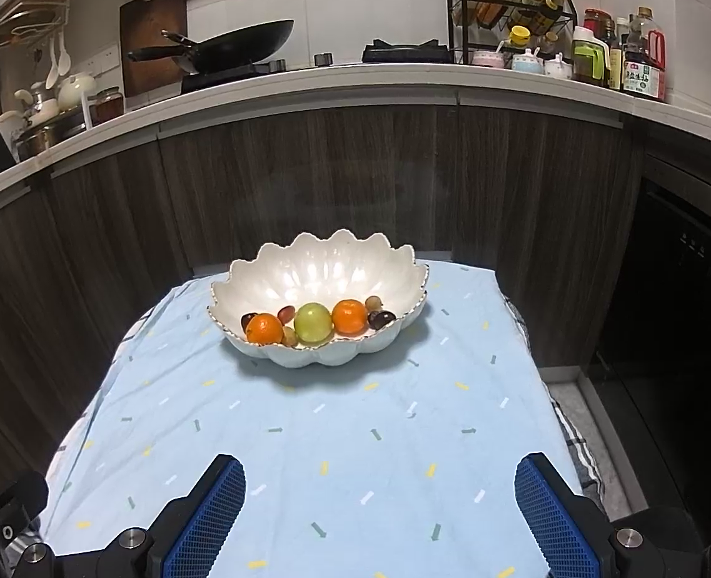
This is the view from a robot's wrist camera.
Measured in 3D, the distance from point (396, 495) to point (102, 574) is 283 millimetres.
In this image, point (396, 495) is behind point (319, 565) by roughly 52 millimetres.
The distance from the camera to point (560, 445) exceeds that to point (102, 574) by 255 millimetres.
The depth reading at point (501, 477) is 290 millimetres.
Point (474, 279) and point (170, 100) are 653 millimetres apart.
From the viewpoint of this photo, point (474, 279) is 577 millimetres away.
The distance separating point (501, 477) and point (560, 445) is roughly 70 millimetres.
